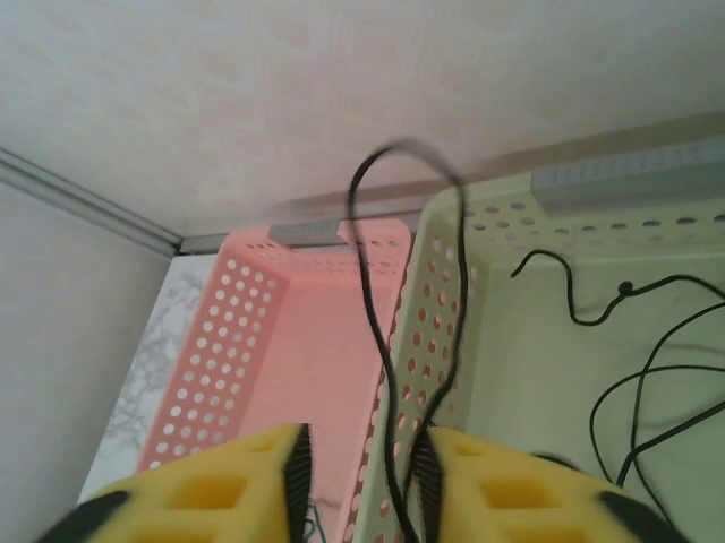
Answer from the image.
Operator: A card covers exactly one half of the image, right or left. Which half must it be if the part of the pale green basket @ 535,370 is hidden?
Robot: right
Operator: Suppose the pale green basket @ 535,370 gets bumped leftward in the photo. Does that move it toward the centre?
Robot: yes
